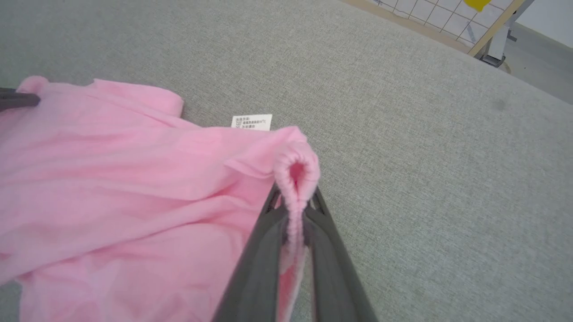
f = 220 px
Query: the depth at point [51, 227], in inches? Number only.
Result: 5.8
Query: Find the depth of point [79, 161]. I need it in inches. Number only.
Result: 6.3
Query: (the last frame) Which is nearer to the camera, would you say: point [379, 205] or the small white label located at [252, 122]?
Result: point [379, 205]
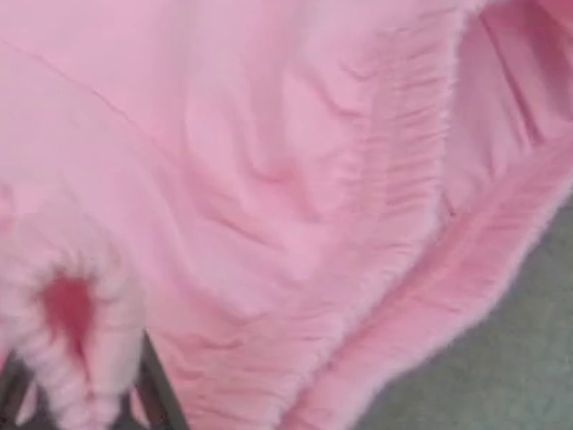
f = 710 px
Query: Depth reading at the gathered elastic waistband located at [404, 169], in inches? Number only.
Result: 6.4
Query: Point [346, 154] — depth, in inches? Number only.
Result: 6.7
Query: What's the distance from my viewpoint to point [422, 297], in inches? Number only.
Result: 6.2
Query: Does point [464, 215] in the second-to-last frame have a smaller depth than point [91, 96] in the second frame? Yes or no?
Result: Yes.
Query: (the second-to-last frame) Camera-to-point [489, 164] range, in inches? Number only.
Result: 6.7
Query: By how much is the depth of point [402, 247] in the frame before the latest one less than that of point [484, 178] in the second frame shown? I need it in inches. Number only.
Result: 1.2
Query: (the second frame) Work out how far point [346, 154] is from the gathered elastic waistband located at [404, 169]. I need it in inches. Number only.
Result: 0.5
